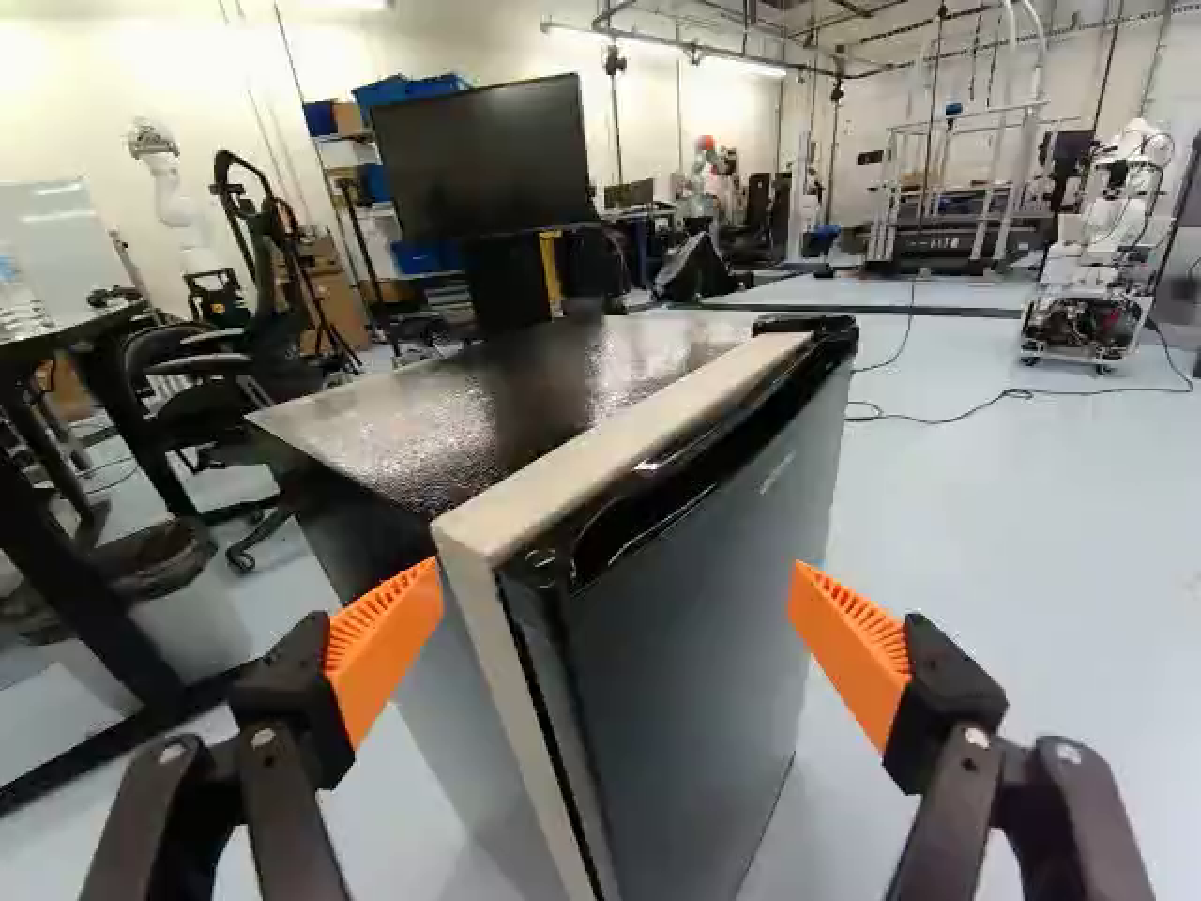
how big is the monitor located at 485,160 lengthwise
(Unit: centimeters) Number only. 156.0
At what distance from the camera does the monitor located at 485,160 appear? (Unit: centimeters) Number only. 348.3
